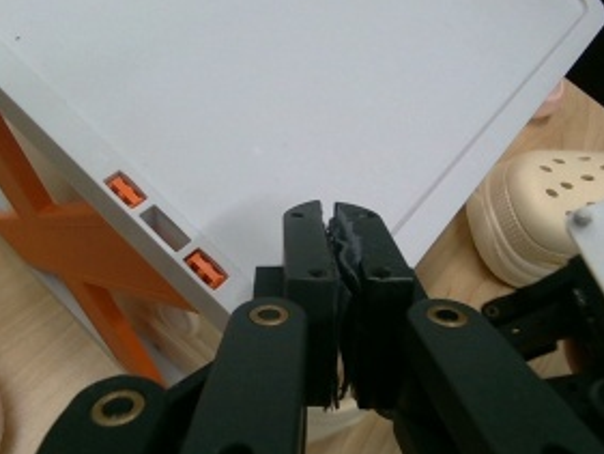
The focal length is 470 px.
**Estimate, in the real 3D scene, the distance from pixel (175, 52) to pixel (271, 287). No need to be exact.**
8 cm

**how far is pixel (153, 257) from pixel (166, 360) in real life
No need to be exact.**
13 cm

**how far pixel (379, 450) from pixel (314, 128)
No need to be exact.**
20 cm

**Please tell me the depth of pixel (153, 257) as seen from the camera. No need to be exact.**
11 cm

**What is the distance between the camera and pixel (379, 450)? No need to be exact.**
26 cm

